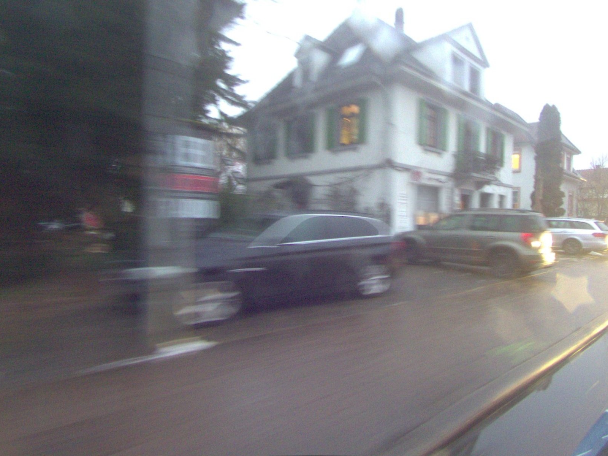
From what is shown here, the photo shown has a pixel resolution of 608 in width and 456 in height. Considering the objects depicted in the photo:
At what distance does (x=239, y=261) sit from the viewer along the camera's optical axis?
15.7 feet

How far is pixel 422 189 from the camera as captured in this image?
14355 mm

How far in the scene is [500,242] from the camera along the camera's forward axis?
8.96m

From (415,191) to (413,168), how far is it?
854mm

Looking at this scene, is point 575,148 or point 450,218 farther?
point 575,148

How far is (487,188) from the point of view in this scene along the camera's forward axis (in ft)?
59.3

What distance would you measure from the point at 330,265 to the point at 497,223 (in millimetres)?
5585

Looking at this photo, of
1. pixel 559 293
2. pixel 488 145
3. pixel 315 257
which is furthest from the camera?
pixel 488 145

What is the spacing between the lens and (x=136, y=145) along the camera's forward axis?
6.62 m

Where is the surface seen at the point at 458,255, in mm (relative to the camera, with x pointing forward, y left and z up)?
(9755, -4048, -684)

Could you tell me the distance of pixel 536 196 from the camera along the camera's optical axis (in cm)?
2104

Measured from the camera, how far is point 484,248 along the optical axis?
9.24 meters

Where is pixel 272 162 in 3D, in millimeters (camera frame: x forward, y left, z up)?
(18851, 1538, 3174)

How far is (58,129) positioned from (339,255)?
4.33 m

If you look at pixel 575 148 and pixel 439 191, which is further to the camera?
pixel 575 148

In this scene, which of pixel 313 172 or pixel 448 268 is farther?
pixel 313 172

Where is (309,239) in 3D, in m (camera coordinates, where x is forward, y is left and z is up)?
(5.62, -0.08, -0.16)

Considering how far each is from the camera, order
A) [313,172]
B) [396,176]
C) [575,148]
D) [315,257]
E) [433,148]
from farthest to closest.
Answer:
[575,148] → [313,172] → [433,148] → [396,176] → [315,257]

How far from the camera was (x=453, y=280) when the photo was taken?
26.9 feet

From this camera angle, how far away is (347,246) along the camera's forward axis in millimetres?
5852

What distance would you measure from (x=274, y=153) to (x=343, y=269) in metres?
13.4

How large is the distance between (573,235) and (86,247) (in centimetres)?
1977

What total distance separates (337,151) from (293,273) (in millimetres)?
10827
